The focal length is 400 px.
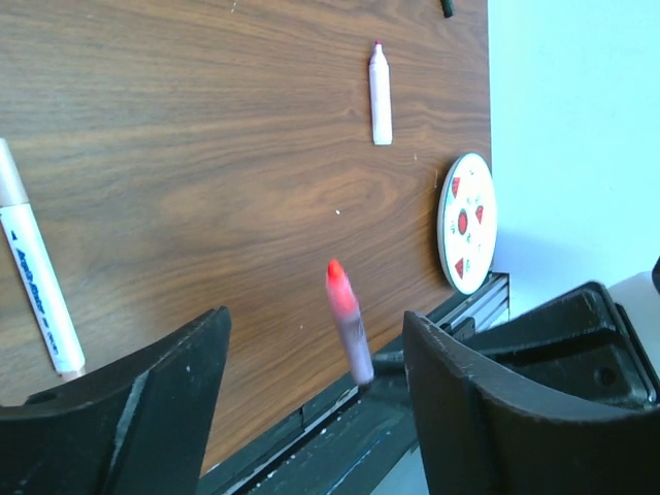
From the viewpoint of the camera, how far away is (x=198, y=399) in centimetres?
11.3

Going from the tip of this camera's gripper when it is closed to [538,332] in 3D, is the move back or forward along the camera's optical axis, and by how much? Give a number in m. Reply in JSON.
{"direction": "forward", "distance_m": 0.050}

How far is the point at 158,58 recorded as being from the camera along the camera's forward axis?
24.0cm

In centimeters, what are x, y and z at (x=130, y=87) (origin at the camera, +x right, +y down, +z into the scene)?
(-11.9, -9.4, 22.9)

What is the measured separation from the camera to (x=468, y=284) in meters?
0.608

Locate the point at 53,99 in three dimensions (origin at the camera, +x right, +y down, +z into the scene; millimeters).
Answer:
(-143, -77, 201)

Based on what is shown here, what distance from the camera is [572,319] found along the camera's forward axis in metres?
0.192

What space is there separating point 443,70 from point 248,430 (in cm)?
49.5

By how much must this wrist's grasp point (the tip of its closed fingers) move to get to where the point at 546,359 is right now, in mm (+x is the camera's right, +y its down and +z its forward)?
(111, 29, 47)

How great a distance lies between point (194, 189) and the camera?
26.4cm

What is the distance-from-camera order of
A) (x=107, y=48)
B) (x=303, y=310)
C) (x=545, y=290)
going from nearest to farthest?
(x=107, y=48) → (x=303, y=310) → (x=545, y=290)

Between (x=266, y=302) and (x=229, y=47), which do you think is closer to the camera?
(x=229, y=47)

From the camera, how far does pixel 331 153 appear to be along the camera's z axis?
0.369m

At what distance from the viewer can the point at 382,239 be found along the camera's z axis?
0.443 m

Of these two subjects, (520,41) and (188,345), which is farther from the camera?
(520,41)

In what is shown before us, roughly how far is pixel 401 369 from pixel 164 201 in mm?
173

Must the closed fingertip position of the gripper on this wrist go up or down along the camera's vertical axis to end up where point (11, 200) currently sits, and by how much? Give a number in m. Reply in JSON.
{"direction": "up", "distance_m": 0.048}

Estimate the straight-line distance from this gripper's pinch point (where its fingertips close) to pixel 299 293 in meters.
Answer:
0.200

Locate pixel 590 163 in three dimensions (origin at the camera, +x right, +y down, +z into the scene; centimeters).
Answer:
(42.3, -14.6, 66.4)

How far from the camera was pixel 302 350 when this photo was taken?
35.4cm

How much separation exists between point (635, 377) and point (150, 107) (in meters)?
0.286

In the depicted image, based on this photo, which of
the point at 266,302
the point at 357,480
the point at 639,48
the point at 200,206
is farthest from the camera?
the point at 639,48

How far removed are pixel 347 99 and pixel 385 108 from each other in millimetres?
49

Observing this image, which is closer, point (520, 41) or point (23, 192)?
point (23, 192)

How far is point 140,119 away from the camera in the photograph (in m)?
0.235

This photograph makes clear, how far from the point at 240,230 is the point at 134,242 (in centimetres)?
7.8

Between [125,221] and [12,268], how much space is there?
58 millimetres
